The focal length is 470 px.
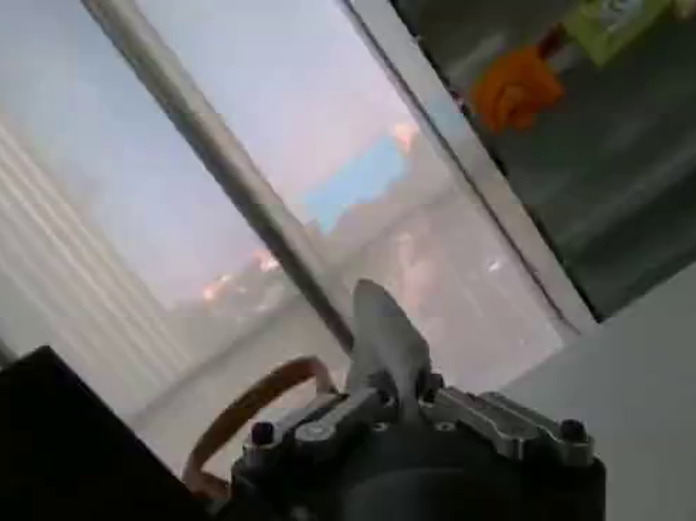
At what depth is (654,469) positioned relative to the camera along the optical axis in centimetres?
36.8

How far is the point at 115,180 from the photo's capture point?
1.80 metres

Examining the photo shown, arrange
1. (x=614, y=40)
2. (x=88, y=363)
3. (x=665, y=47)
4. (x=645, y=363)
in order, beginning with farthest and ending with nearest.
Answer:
(x=88, y=363), (x=665, y=47), (x=614, y=40), (x=645, y=363)

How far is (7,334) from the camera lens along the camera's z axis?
1.96 metres

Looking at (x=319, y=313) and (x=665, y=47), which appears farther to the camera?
(x=319, y=313)

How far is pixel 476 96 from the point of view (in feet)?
3.50

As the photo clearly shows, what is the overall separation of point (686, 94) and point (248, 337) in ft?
5.68

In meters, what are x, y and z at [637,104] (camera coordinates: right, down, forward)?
(0.877, -0.475, 1.368)

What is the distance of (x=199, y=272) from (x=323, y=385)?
0.77 meters

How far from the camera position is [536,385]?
57.3 cm

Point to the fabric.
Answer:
[387,339]

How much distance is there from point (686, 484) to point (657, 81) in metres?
1.41

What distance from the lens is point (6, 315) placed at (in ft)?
6.34

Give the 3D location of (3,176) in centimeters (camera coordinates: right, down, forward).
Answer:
(-128.2, -31.4, 181.0)

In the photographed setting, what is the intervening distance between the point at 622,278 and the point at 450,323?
2.069ft

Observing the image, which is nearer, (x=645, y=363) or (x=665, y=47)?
(x=645, y=363)

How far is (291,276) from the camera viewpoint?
6.027ft

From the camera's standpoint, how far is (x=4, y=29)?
5.577ft
